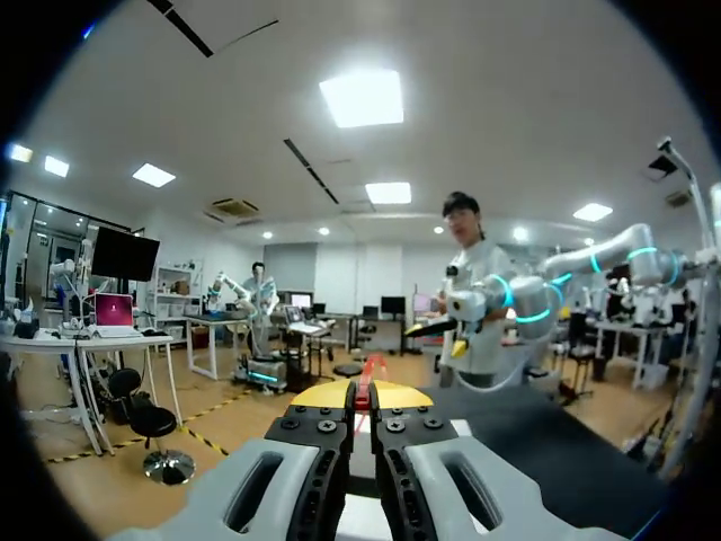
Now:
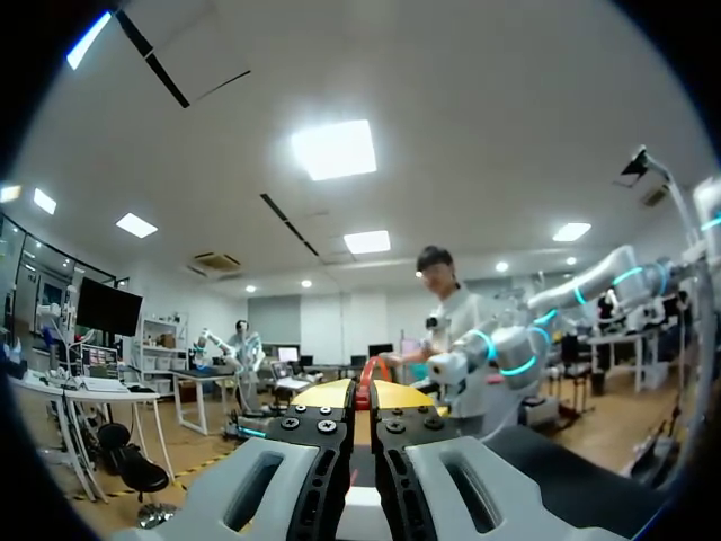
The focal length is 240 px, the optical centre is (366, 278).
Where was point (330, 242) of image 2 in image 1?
[351, 191]
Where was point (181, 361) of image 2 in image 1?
[195, 307]
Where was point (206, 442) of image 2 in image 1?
[215, 387]
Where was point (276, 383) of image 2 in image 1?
[289, 327]
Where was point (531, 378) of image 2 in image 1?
[544, 328]
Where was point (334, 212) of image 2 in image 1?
[357, 160]
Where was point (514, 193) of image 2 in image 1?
[539, 162]
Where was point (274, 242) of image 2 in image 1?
[294, 189]
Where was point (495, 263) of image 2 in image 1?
[513, 229]
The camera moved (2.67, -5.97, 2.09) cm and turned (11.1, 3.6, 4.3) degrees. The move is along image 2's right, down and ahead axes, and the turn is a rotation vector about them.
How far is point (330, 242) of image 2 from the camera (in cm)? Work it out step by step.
Match in image 1: (351, 191)
Lens distortion: small
With the camera's turn undone = (351, 191) rotated by (-11.1, -3.6, -4.3) degrees = (332, 242)
Disparity in x = 332 - 330 = 2 px, too small to triangulate
Estimated depth ~ 346.6 cm
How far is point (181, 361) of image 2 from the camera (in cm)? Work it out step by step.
Match in image 1: (195, 307)
Lens distortion: too large to triangulate
Estimated depth ~ 338.4 cm
